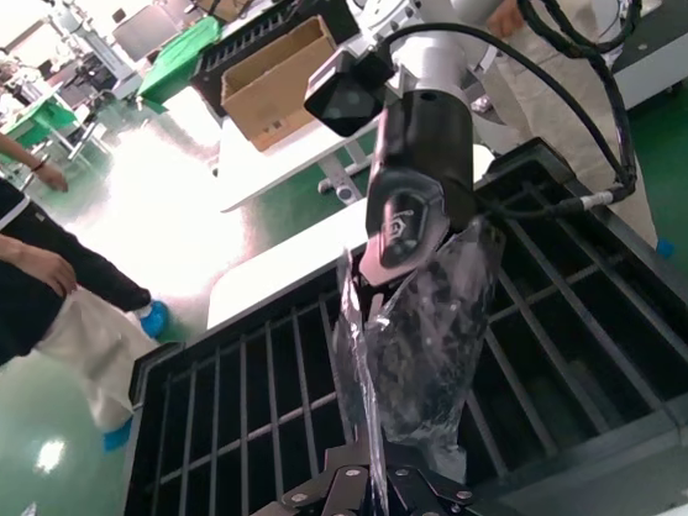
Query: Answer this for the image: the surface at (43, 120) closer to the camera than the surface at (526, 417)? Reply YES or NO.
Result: NO
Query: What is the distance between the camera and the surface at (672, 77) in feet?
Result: 5.1 ft
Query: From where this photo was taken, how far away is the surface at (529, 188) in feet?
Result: 1.8 ft
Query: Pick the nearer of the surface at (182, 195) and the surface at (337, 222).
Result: the surface at (337, 222)
